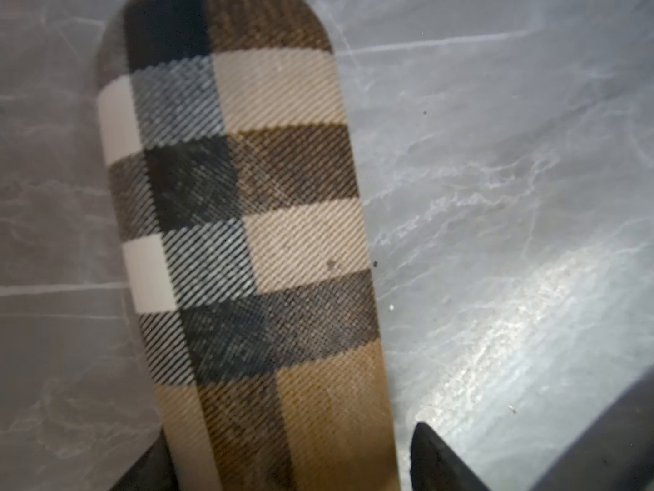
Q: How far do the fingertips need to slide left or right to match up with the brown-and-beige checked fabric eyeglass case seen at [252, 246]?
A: left 11 millimeters
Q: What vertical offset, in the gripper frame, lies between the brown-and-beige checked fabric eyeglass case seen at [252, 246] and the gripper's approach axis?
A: up 62 millimeters
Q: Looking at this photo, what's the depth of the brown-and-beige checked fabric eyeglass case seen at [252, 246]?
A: about 65 millimeters
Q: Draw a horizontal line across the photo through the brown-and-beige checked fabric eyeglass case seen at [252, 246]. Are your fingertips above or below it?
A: below
